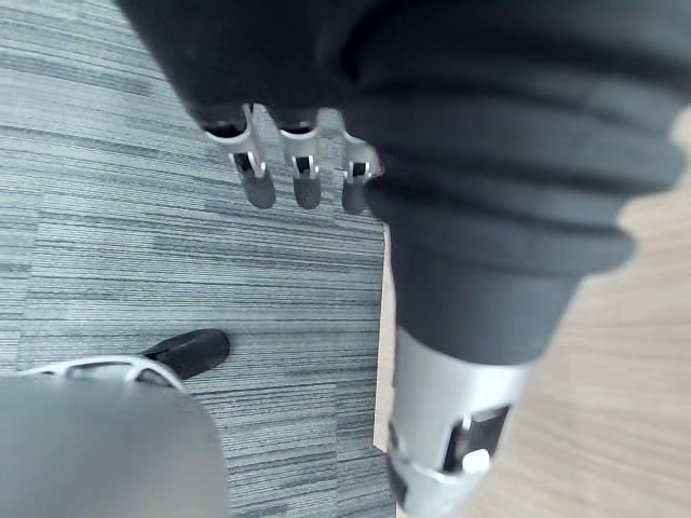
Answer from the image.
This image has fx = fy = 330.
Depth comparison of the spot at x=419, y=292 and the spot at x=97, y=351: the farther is the spot at x=97, y=351.
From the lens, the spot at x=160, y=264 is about 54 cm away.
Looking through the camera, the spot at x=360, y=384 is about 63 cm away.
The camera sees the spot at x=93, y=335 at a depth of 49 cm.
